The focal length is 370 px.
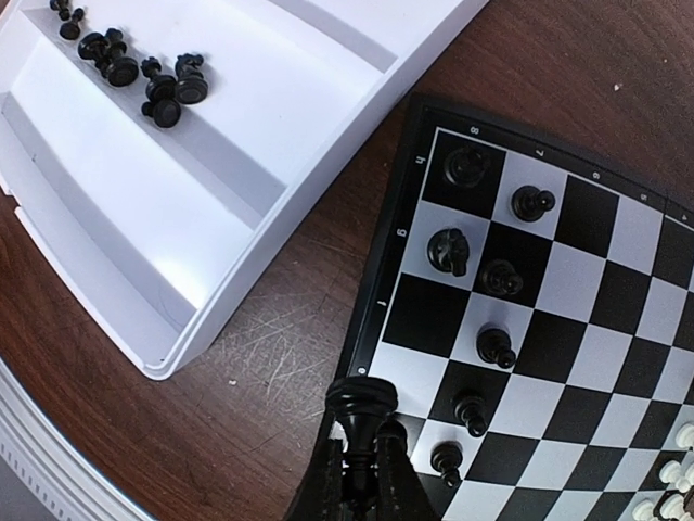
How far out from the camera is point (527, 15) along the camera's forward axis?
0.15 m

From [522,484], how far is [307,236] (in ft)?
0.57

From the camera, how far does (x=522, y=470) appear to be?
156 millimetres

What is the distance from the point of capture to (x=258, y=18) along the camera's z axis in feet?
0.54

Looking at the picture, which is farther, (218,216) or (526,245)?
(218,216)

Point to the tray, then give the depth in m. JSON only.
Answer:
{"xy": [251, 262], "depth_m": 0.144}

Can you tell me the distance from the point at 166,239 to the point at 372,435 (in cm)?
14.8

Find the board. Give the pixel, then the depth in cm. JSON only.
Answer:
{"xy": [382, 284], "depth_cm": 15.5}

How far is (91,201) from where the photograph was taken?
0.593ft

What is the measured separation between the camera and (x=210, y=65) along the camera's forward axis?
16.7cm

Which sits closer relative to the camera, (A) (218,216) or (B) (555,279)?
(B) (555,279)

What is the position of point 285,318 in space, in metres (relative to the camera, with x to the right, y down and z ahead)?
(-0.033, 0.030, 0.177)

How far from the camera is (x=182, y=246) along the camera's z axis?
0.18 metres

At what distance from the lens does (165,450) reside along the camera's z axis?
19.3 cm

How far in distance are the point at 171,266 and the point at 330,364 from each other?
0.10 meters

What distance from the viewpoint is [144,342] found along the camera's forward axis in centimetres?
15.5

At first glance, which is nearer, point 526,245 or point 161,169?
point 526,245

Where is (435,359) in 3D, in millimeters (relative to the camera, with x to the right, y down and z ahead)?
(37, 45, 156)

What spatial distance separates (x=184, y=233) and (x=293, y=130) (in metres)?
0.08
